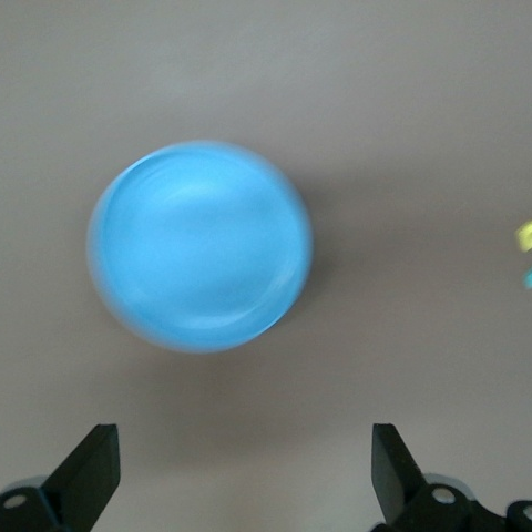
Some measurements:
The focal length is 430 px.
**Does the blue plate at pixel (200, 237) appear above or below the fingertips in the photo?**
Above

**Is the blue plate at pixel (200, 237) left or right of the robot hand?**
Left

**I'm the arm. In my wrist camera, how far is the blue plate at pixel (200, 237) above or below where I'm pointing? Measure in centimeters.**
Up 7.2cm

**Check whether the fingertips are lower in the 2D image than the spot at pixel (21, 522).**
No

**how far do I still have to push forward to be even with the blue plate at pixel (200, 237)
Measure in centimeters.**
Approximately 25.8cm

